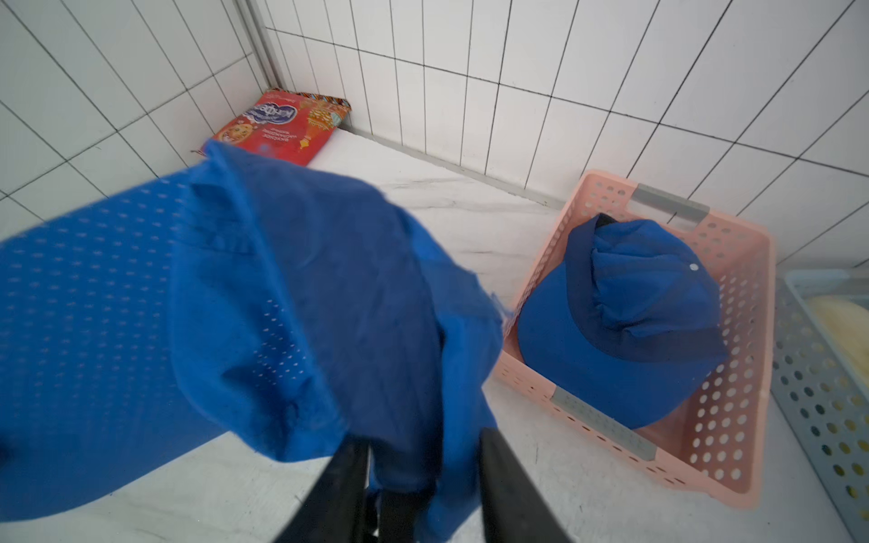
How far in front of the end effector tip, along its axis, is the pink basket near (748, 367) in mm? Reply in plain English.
Around 157 mm forward.

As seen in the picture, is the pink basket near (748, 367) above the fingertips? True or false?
True.

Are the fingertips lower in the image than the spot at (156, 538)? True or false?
False.

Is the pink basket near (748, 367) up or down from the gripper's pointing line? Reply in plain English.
Move the gripper down.

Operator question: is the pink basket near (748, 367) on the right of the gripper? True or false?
True.

